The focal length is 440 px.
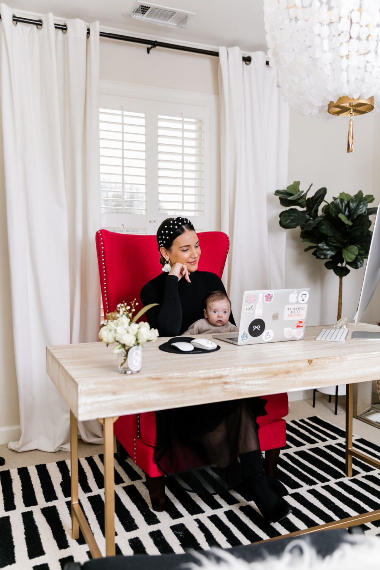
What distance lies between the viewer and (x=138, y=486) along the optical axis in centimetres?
212

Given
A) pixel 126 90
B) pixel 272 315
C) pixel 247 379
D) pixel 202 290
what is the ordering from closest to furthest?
pixel 247 379 → pixel 272 315 → pixel 202 290 → pixel 126 90

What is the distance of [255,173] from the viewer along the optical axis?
10.1 ft

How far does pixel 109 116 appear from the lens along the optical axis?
2818mm

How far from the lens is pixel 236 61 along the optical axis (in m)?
2.94

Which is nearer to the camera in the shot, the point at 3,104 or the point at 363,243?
the point at 3,104

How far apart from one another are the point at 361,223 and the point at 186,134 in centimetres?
133

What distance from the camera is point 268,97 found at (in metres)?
3.07

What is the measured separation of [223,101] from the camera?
297 centimetres

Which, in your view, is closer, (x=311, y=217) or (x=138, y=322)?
(x=138, y=322)

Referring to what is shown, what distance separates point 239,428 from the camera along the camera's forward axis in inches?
69.3

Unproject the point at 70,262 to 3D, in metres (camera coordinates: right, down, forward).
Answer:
(-0.73, -0.14, 2.70)

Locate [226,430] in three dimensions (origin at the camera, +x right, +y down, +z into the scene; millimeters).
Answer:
(147, 582, 1763)

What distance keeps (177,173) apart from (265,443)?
1.85 m

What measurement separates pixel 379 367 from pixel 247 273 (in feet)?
5.21

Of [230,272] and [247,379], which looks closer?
[247,379]

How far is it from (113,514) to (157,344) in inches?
25.7

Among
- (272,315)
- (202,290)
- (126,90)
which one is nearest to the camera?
(272,315)

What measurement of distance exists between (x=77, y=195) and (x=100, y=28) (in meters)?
1.05

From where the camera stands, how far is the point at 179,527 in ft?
5.83

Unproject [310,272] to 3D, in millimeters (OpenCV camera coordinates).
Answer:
(944, -97, 3453)

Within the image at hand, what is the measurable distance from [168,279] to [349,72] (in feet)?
3.59

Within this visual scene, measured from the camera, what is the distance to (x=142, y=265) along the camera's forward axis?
247cm
